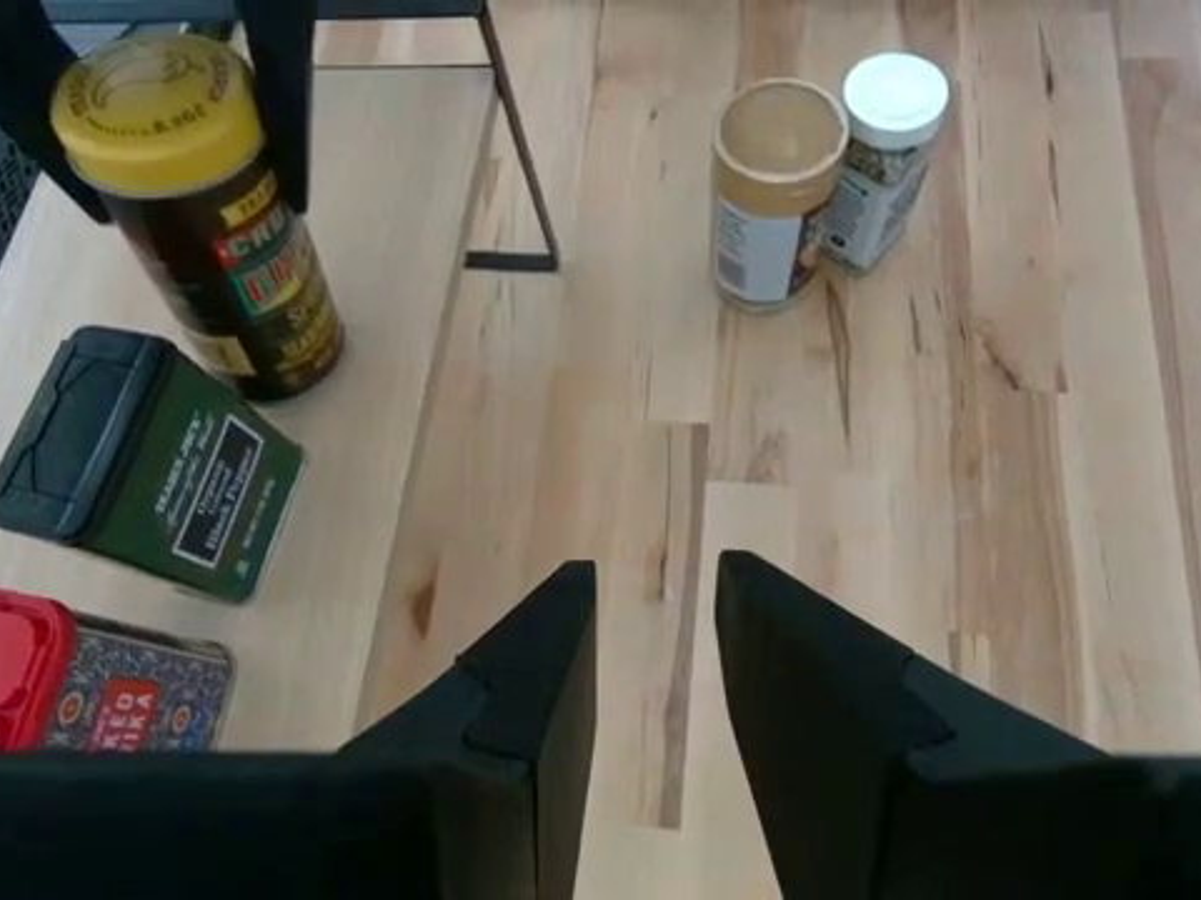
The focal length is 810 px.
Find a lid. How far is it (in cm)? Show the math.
Position in the image: (153, 108)
Edge pixels: (60, 137), (248, 94)
Apparent size = √((248 - 60)² + (137 - 94)²) = 193 px
Actual size ≈ 4.4 cm
Distance = focal length × actual size / apparent size = 810 × 4.4 / 193 = 18.5 cm
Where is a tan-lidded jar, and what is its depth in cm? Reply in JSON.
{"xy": [781, 138], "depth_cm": 35.3}
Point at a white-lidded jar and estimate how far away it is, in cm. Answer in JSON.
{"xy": [896, 88], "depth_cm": 35.6}
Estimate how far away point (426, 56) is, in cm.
54.7
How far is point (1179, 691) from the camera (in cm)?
35.4
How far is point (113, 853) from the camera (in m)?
0.036
